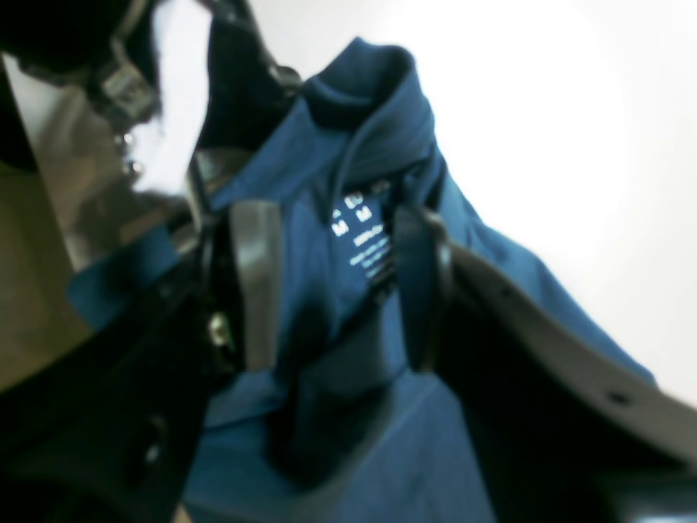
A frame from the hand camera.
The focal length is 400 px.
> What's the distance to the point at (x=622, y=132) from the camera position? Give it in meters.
0.207 m
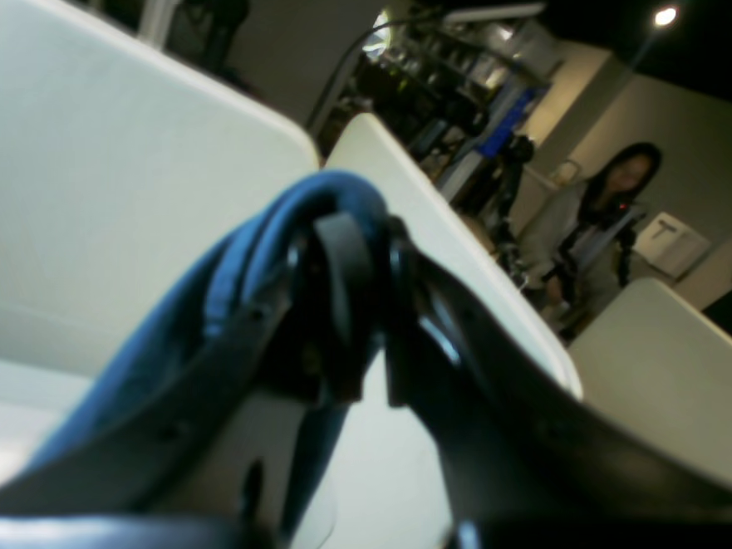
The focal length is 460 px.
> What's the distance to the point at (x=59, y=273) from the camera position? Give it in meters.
0.536 m
